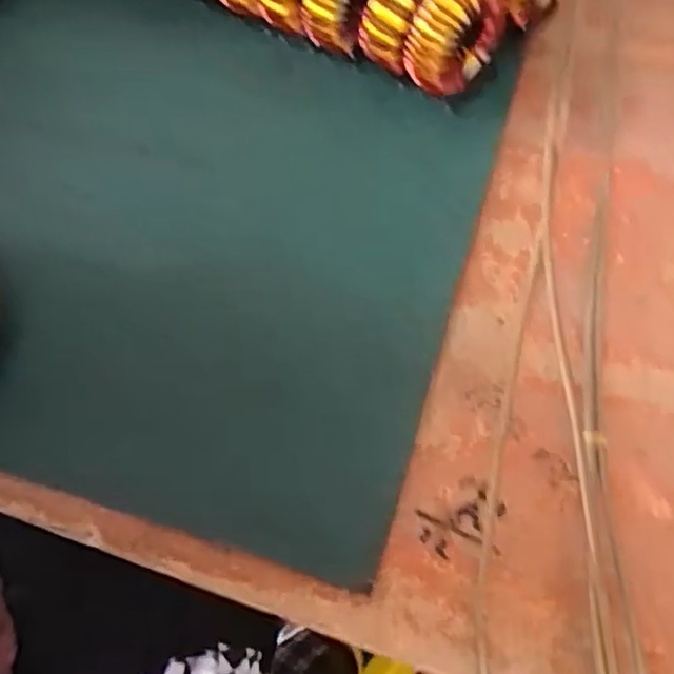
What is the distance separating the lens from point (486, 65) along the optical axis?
0.332 meters

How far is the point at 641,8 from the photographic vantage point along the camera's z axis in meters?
0.355

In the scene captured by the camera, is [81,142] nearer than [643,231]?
No

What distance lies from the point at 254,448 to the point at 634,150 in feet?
0.714

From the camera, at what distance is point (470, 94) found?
13.31 inches

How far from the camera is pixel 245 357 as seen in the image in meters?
0.291

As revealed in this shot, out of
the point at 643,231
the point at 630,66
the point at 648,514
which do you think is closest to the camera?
the point at 648,514

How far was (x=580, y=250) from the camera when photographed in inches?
11.68

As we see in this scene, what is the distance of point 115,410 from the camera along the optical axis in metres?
0.283

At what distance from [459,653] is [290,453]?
0.308 feet

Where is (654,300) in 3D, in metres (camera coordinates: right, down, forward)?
(0.128, -0.014, 0.282)

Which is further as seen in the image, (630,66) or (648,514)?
(630,66)

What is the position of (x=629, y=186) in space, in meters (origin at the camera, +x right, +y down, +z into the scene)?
(0.129, -0.066, 0.311)

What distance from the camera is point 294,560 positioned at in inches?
9.74

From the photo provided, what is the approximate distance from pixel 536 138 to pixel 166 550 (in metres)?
0.247

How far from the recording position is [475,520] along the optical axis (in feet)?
0.809

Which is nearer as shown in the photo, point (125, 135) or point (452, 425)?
point (452, 425)

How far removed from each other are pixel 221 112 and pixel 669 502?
26.3 cm

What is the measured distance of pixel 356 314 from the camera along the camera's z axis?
0.291 meters

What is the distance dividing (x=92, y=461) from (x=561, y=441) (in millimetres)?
178

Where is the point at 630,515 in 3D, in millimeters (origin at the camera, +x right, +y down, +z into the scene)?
(102, 62, 242)

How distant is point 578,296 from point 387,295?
77mm

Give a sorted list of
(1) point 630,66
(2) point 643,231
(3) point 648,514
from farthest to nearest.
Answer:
(1) point 630,66, (2) point 643,231, (3) point 648,514
